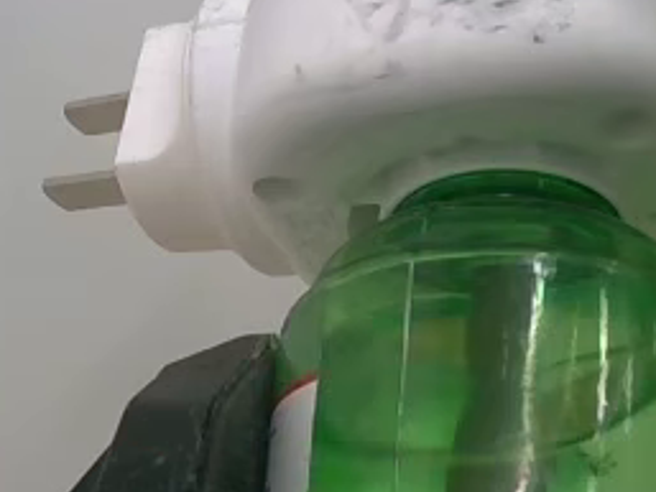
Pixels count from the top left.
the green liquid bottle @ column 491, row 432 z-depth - 7.1 centimetres
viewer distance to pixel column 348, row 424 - 7.5 centimetres
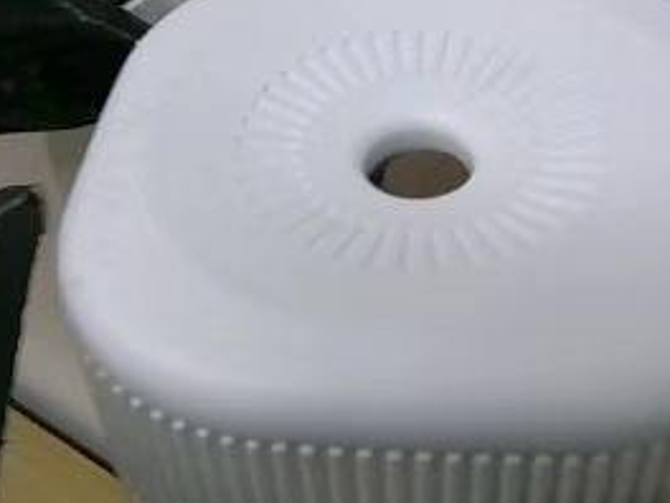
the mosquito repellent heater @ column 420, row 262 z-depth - 7.4 centimetres
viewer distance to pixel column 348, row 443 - 6.8 centimetres
